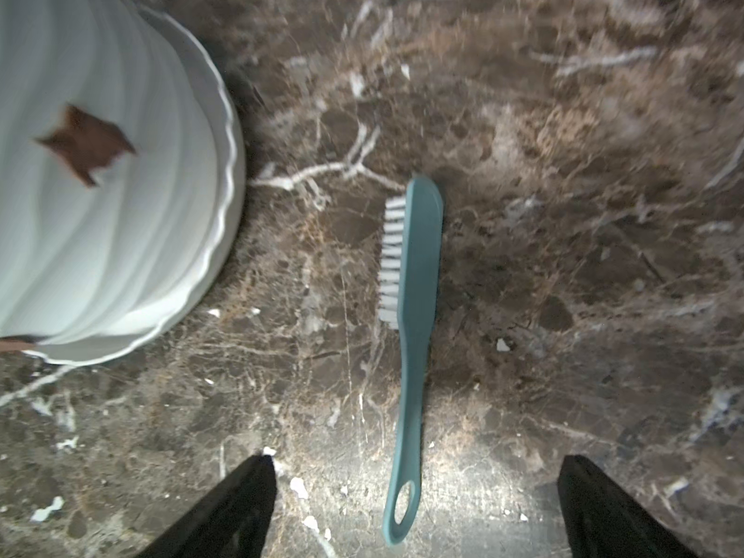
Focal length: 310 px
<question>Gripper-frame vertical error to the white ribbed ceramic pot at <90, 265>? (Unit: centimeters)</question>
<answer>up 3.4 cm</answer>
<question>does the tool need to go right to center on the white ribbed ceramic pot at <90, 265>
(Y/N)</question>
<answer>N</answer>
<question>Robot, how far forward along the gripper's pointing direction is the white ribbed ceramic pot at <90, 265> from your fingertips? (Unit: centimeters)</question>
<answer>approx. 6.5 cm</answer>
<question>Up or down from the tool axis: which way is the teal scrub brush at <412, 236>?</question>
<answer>up</answer>
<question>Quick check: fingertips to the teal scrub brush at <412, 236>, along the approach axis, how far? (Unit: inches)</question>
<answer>approx. 3.0 in</answer>
